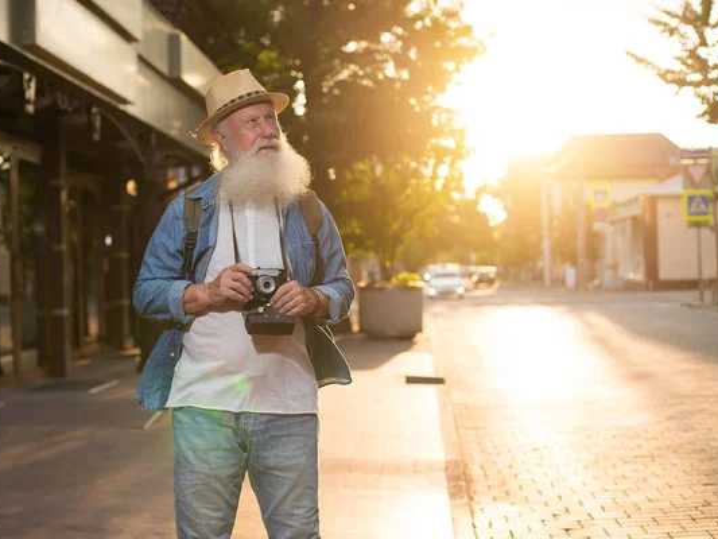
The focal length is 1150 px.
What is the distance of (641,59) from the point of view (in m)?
24.4

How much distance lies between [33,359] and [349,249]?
462 inches

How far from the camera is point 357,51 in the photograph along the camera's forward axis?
68.4 ft

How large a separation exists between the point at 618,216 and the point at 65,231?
49170 millimetres

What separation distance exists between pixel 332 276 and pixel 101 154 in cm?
1330

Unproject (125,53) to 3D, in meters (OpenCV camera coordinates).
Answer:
(-2.24, -2.07, 11.06)

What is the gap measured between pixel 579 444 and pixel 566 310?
22540 millimetres

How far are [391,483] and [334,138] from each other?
42.1 feet

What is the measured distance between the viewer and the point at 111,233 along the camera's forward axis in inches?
702

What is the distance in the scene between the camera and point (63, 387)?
1247cm

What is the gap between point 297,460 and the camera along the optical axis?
3323 millimetres

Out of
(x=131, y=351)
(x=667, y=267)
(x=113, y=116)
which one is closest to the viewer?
(x=113, y=116)

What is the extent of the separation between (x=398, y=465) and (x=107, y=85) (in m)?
4.72

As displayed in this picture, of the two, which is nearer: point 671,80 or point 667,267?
point 671,80

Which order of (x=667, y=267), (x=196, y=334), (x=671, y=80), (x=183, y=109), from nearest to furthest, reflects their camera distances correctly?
(x=196, y=334) < (x=183, y=109) < (x=671, y=80) < (x=667, y=267)

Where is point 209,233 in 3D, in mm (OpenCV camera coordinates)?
(-441, -105, 3400)

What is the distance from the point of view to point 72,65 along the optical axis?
30.0 feet

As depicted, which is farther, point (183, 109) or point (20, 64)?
point (183, 109)

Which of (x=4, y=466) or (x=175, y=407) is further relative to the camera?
(x=4, y=466)

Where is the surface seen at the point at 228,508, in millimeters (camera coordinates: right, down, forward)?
(-380, 695, 3351)

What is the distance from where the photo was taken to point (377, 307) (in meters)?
20.7

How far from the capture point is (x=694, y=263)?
50.4 metres

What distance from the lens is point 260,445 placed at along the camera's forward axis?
3.31 m
